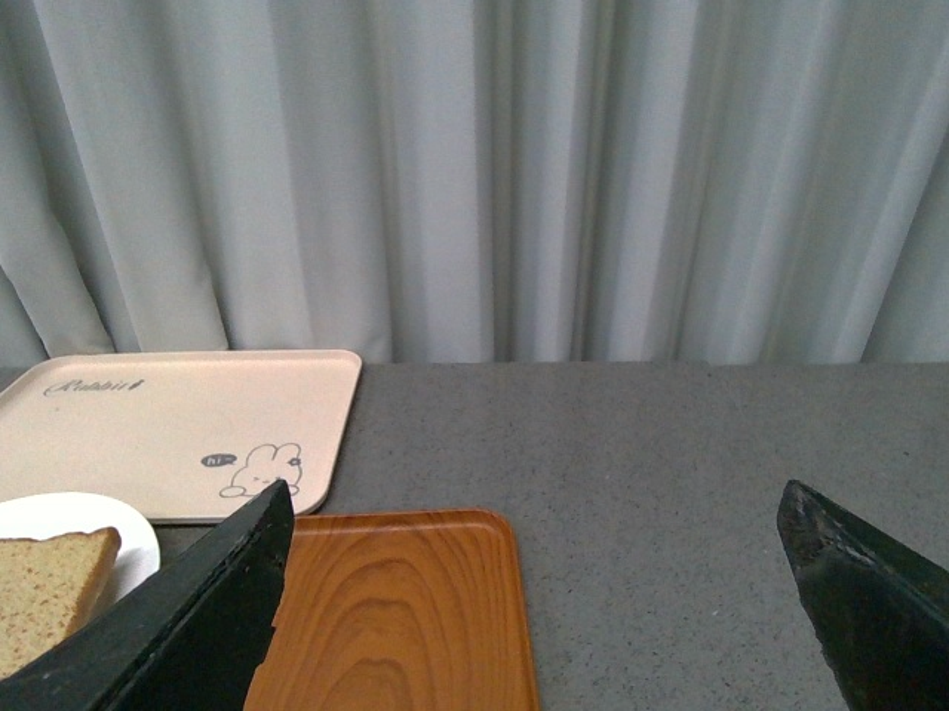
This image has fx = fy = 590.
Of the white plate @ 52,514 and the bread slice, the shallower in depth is the bread slice.
